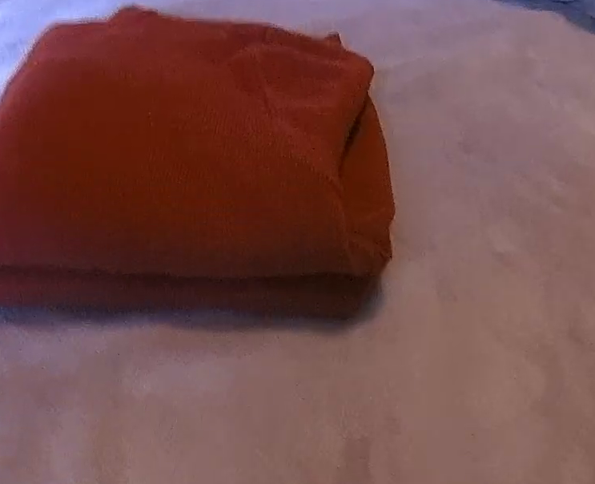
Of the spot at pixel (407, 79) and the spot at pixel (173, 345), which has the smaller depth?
The spot at pixel (173, 345)
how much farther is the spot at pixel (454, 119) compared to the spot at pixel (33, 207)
About 136 millimetres
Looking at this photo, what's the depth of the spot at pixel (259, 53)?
About 374 millimetres
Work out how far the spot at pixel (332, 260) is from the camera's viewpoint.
About 261 millimetres
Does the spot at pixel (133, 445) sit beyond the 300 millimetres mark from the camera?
Nope
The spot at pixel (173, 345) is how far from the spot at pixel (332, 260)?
About 80 millimetres
